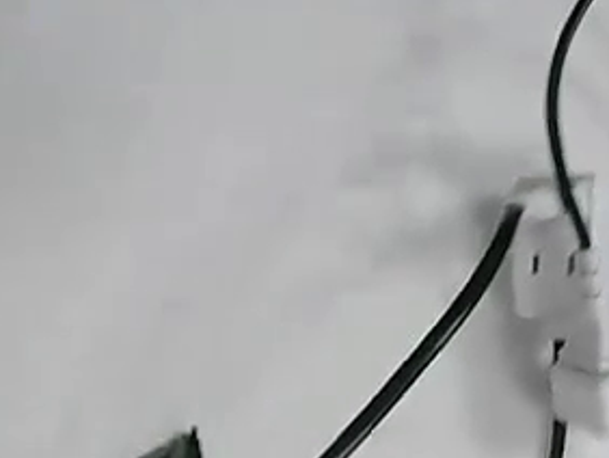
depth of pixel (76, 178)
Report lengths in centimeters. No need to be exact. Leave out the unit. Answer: 34
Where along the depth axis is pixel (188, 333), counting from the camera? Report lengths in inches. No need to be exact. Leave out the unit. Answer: 13
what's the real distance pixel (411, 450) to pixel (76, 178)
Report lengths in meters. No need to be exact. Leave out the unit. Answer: 0.15
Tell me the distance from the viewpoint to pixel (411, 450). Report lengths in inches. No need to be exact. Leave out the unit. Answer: 13
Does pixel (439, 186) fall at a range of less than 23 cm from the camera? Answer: No.
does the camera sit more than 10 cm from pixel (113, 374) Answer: Yes.
